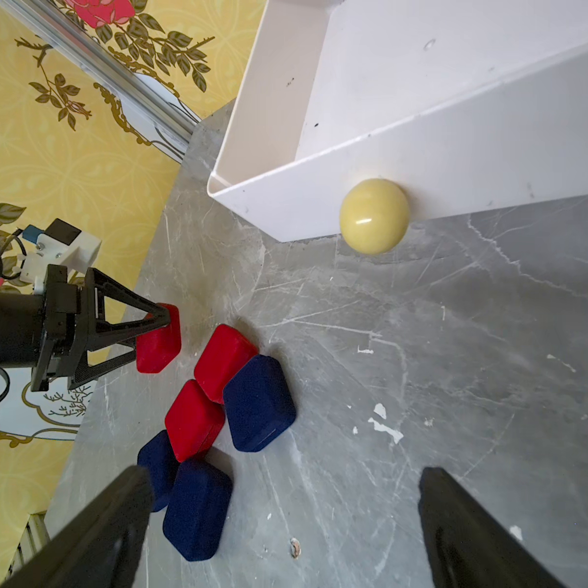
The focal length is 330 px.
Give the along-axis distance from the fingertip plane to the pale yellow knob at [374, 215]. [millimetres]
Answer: Roughly 66 millimetres.
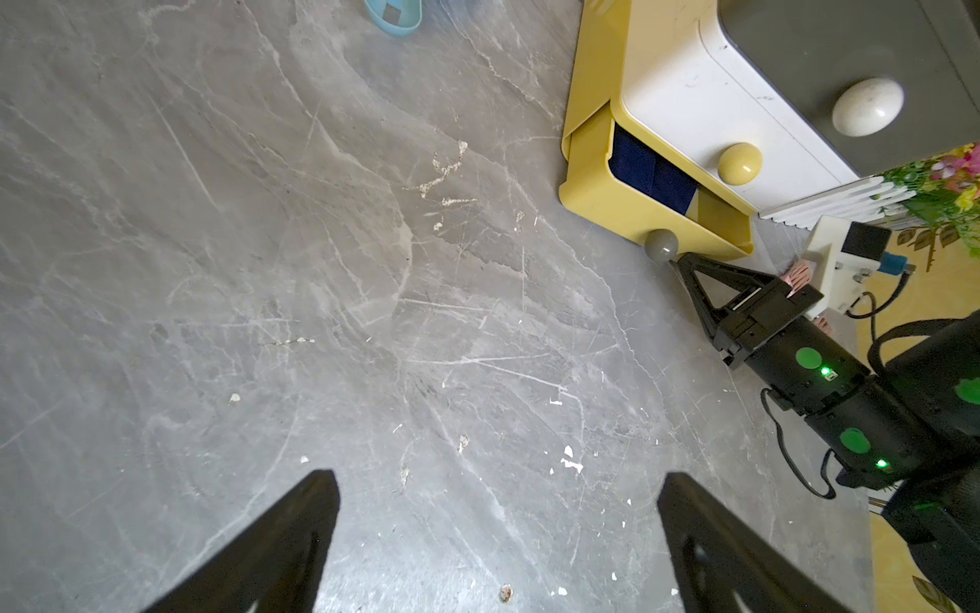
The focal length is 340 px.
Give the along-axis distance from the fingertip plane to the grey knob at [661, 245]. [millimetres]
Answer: Roughly 240 millimetres.
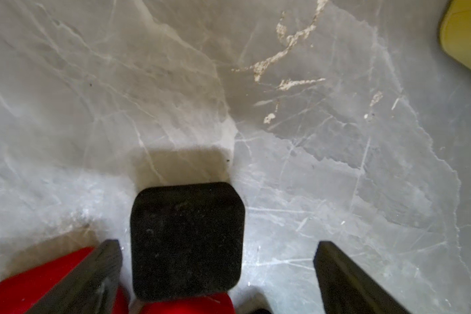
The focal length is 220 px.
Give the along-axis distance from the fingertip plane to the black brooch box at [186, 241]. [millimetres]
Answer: Roughly 15 millimetres.
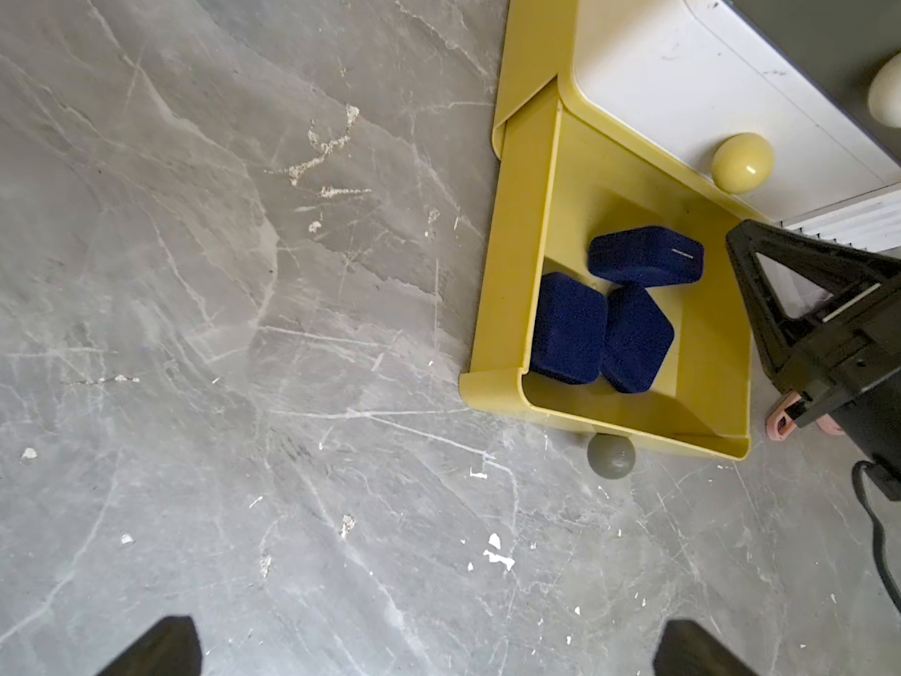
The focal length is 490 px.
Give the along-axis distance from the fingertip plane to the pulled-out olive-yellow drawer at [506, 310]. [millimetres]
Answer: Roughly 192 millimetres.
